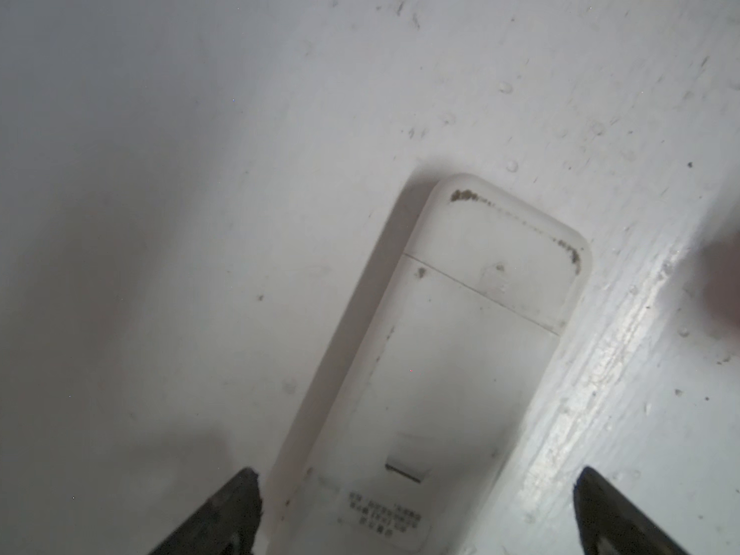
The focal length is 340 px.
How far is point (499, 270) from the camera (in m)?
0.10
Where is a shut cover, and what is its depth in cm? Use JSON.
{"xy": [454, 404], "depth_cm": 10.0}
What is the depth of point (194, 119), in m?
0.11
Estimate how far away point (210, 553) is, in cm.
7.3
